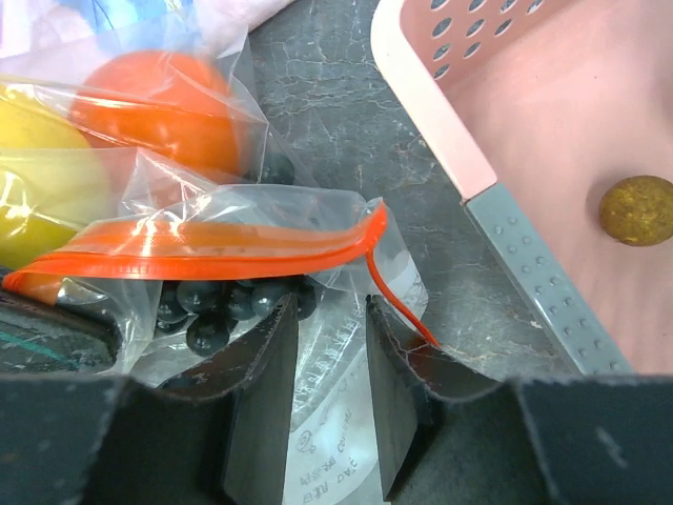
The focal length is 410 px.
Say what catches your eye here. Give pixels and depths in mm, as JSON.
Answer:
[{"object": "stiffer orange zip strip", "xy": [210, 246], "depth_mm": 112}]

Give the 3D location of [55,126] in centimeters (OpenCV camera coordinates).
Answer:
(-10.6, -4.8, 15.3)

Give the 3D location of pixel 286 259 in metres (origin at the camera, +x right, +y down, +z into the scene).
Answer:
(-0.014, 0.002, 0.115)

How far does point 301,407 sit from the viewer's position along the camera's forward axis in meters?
0.211

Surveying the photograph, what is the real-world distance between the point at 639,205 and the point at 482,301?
0.240ft

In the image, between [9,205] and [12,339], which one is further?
[9,205]

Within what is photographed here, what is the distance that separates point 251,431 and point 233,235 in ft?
0.213

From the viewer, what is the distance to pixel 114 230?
110 mm

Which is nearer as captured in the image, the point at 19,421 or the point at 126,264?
the point at 19,421

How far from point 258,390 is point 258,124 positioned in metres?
0.158

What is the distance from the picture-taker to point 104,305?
121 mm

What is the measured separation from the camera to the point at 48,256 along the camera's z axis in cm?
10.4

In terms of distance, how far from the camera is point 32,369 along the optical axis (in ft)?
0.361

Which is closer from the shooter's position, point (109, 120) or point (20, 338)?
point (20, 338)

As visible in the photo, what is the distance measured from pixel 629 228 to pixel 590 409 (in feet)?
0.547

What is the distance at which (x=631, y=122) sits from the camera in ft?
0.571

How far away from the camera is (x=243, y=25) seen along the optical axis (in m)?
0.205

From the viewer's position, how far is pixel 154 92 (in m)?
0.168
